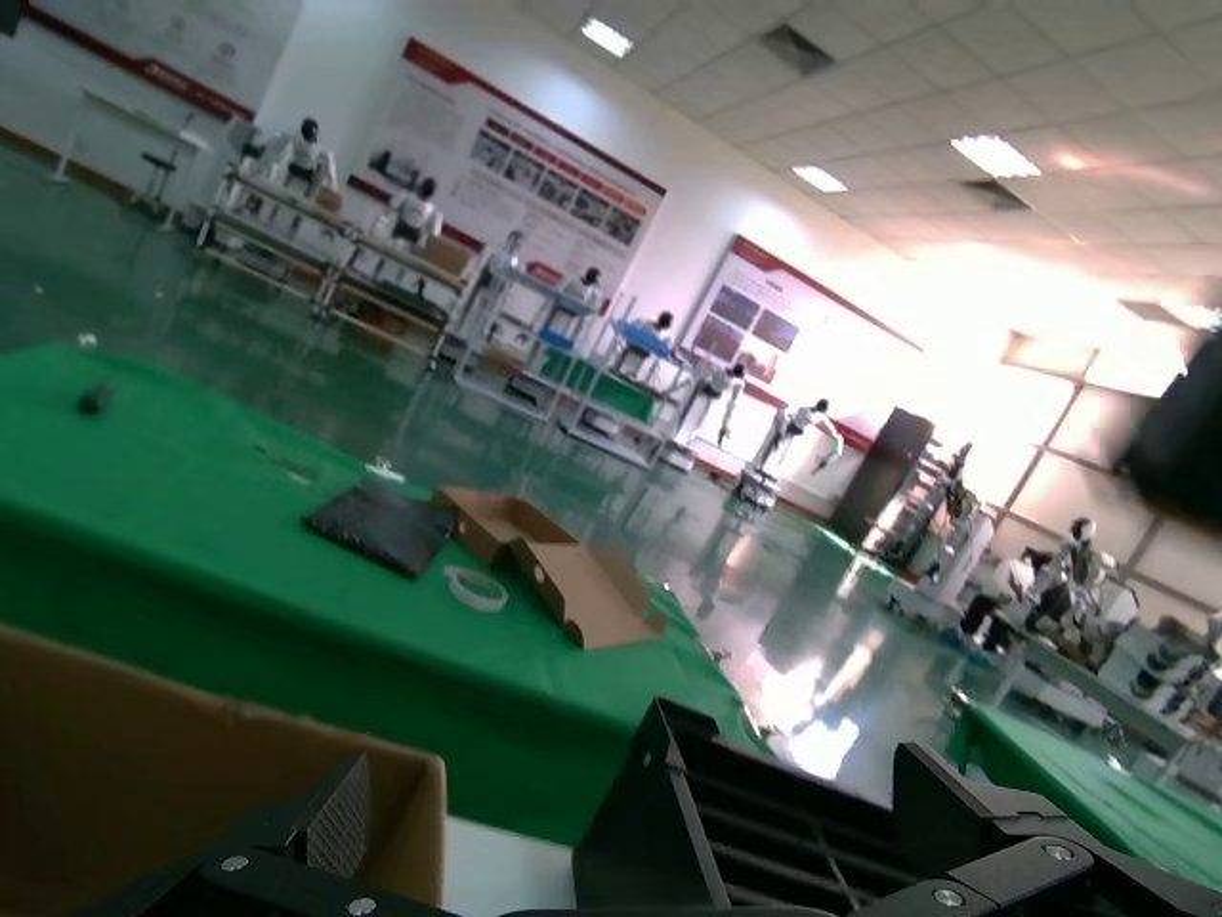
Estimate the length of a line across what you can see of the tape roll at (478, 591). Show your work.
Physical size: about 10.0 cm
Edges: (444, 574), (505, 604)
Size in pixels = sqrt((505 - 444)^2 + (604 - 574)^2) = 68 px
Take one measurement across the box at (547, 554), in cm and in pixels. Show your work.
Physical size: about 40.8 cm
Edges: (475, 492), (645, 639)
Size in pixels = sqrt((645 - 475)^2 + (639 - 492)^2) = 225 px
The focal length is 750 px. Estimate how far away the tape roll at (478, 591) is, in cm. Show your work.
Depth = focal length * physical size / size in pixels = 750 * 10.0 / 68 = 110.3 cm
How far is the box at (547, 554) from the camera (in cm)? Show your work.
Depth = focal length * physical size / size in pixels = 750 * 40.8 / 225 = 136.0 cm
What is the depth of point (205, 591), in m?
0.800
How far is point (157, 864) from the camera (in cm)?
39.0
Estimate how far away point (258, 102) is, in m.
6.636
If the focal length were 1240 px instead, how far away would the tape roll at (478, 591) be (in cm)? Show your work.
Depth = focal length * physical size / size in pixels = 1240 * 10.0 / 68 = 182.4 cm
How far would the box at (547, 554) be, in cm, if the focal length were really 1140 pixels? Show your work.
Depth = focal length * physical size / size in pixels = 1140 * 40.8 / 225 = 206.7 cm
